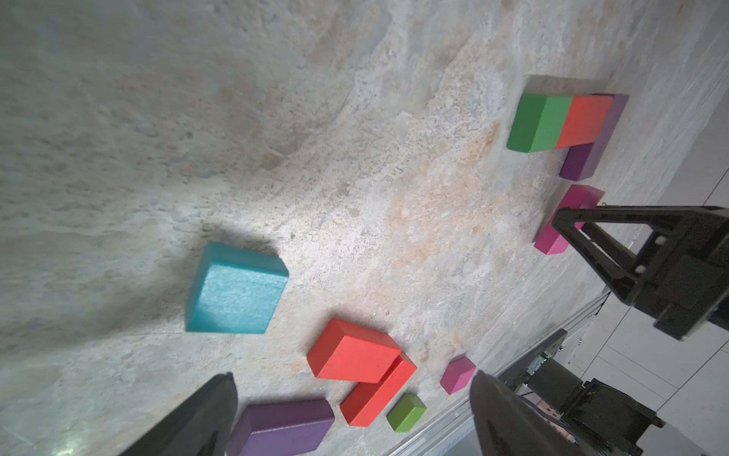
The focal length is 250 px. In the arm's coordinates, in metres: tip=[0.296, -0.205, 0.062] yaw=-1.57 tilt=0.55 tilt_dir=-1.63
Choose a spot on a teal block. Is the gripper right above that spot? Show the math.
Teal block: at (236, 290)
Going straight down, the gripper lands at: (304, 300)
Offset right in the image: about -0.030 m
Offset up in the image: about 0.030 m
Image right, in the arm's axes = (cos(yaw), sin(yaw)) = (cos(-1.57), sin(-1.57)) = (0.001, -1.000)
Image up, in the arm's axes = (-sin(yaw), cos(yaw)) = (1.000, 0.001)
Move = offset right * image right + offset up * image up = -0.030 * (0.001, -1.000) + 0.030 * (1.000, 0.001) = (0.030, 0.030) m
New position = tip + move = (0.296, -0.205) + (0.030, 0.030) = (0.326, -0.175) m
Distance to move = sqrt(0.030^2 + 0.030^2) = 0.042 m
Lined up (within 0.02 m)? 0.042 >= 0.02, so no
